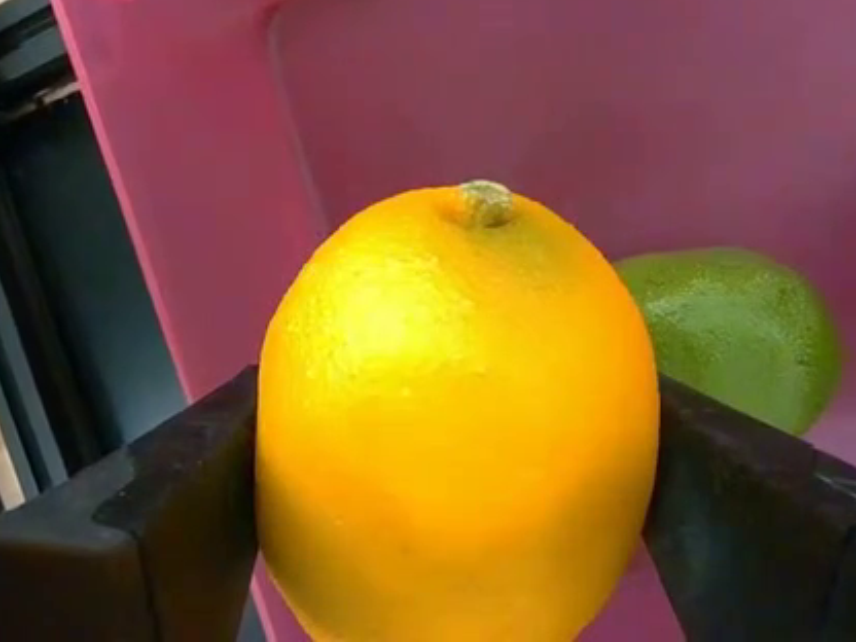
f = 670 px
Q1. What is the separation between the fingertips and the green lime? Answer in a sentence.
A1. From the end effector fingertips to the green lime it is 5.4 cm.

Q2. The yellow lemon — depth? Answer in a sentence.
A2. The yellow lemon is at a depth of 7.3 cm.

